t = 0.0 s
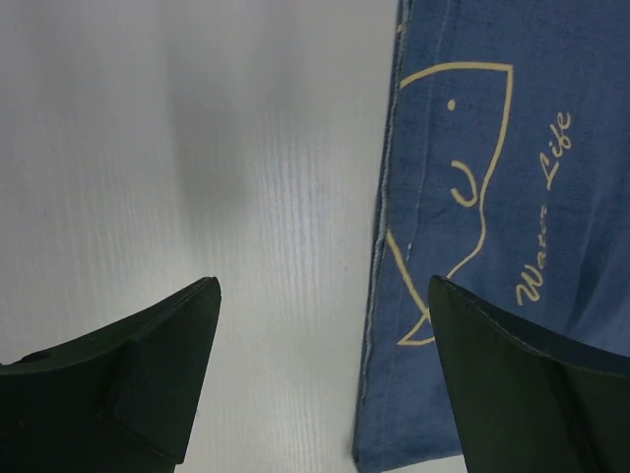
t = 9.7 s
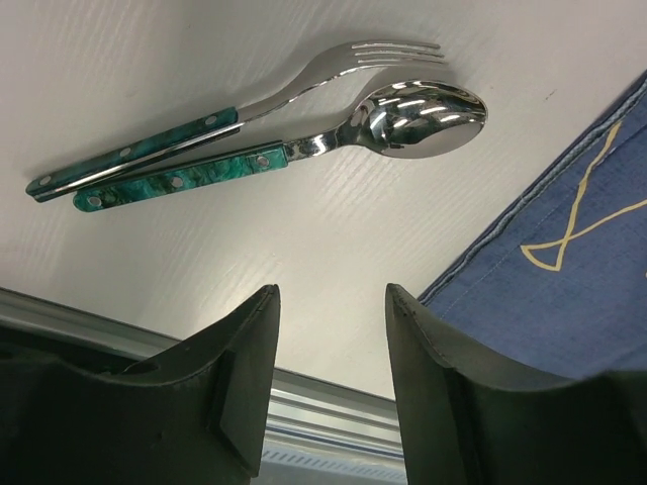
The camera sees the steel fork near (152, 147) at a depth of 18.7 cm.
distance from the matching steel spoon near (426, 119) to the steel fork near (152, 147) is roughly 13.0 cm
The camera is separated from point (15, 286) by 24.9 cm.
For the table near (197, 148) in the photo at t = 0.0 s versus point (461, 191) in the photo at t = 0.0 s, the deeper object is point (461, 191) in the photo at t = 0.0 s.
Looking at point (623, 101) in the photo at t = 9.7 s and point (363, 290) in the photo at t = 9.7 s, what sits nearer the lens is point (623, 101) in the photo at t = 9.7 s.
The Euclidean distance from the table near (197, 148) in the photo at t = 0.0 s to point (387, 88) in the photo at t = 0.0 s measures 11.4 cm.
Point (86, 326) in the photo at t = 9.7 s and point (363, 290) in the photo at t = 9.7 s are 19.9 cm apart.
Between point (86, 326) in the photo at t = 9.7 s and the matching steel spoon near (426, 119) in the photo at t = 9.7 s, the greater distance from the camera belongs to point (86, 326) in the photo at t = 9.7 s.
